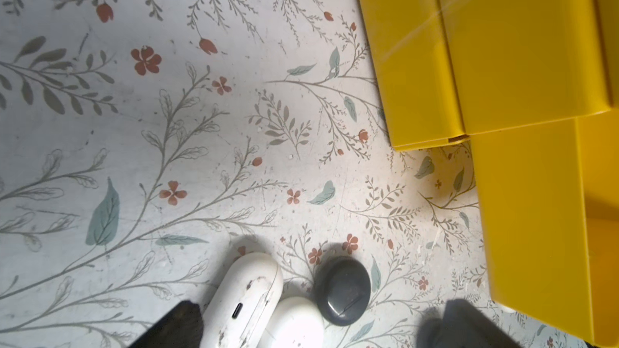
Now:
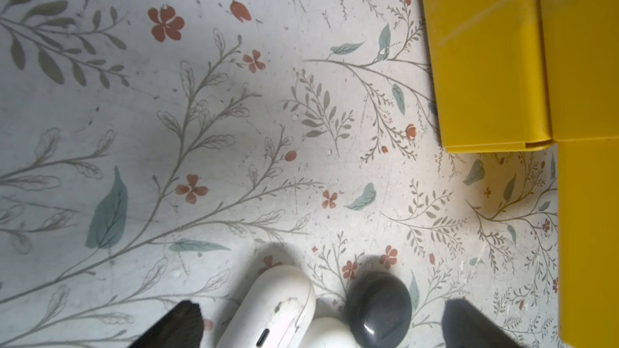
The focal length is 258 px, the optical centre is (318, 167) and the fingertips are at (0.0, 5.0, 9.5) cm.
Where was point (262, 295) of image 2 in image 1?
[236, 276]
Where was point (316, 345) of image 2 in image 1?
[286, 318]
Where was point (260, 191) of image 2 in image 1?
[232, 192]
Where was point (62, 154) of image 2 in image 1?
[64, 169]
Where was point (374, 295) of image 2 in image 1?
[336, 275]
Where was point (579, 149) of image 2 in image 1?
[489, 141]
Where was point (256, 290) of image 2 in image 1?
[230, 273]
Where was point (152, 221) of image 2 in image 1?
[140, 221]
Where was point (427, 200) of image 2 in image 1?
[382, 193]
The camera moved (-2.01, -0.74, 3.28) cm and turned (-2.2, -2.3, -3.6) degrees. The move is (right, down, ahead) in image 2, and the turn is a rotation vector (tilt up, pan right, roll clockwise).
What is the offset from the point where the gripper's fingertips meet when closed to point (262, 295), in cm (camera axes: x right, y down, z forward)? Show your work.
Same point in image 1: (236, 276)
Lens distortion: small
Corrected for the turn = (236, 276) rotated by (2.2, 2.3, 3.6) degrees = (242, 258)
Shift in y = 258 − 295 = -37 px
Pixels from centre = 258 − 167 = 91 px
Depth = (focal length × move down − pixels from centre × move ahead) ÷ shift = (258 × (-0.74) − 91 × 3.28) ÷ (-37) = (-190.92 − 298.48) ÷ (-37) = -489.4 ÷ (-37) = 13.2 cm
Right of the camera ≈ -2.9 cm
Down from the camera ≈ 6.2 cm
From the fingertips = (right, down, depth) − fingertips = (-2.9, 6.2, 13.2) − (0.0, 5.0, 9.5) = (-2.9, 1.2, 3.7) cm
Would closing now pinch that exact spot? no
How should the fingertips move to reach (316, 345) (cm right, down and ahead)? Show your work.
Same point in image 1: (286, 318)
Lens distortion: small
Corrected for the turn = (286, 318) rotated by (2.2, 2.3, 3.6) degrees = (288, 302)
Shift in y = 302 − 345 = -43 px
Pixels from centre = 302 − 167 = 135 px
Depth = (focal length × move down − pixels from centre × move ahead) ÷ shift = (258 × (-0.74) − 135 × 3.28) ÷ (-43) = (-190.92 − 442.8) ÷ (-43) = -633.72 ÷ (-43) = 14.7 cm
Right of the camera ≈ -0.1 cm
Down from the camera ≈ 9.6 cm
From the fingertips = (right, down, depth) − fingertips = (-0.1, 9.6, 14.7) − (0.0, 5.0, 9.5) = (-0.1, 4.6, 5.2) cm
Would closing now pinch that exact spot? no
